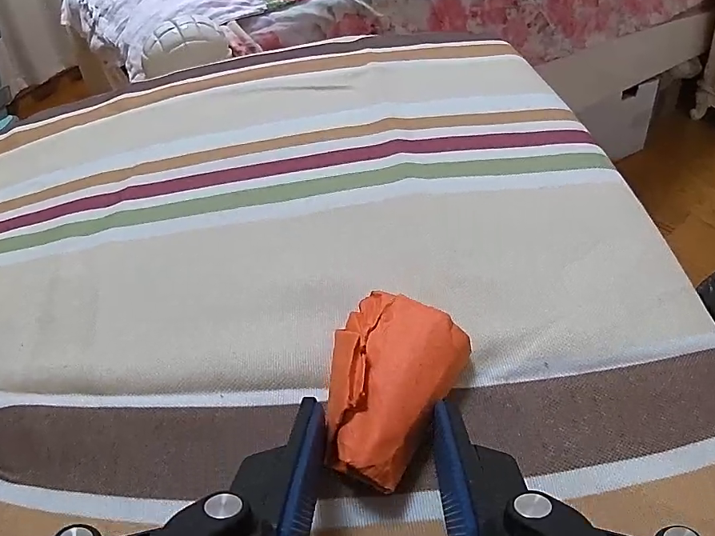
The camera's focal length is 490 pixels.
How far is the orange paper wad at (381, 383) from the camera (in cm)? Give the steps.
Physical size ~ 4.9 cm
Edges: (332, 468), (427, 305)
Apparent size = sqrt((427 - 332)**2 + (468 - 305)**2) = 189 px
Distance = focal length * physical size / apparent size = 490 * 4.9 / 189 = 12.7 cm
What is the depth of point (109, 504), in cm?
11.9
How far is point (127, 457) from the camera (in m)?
0.129
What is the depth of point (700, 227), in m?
1.073
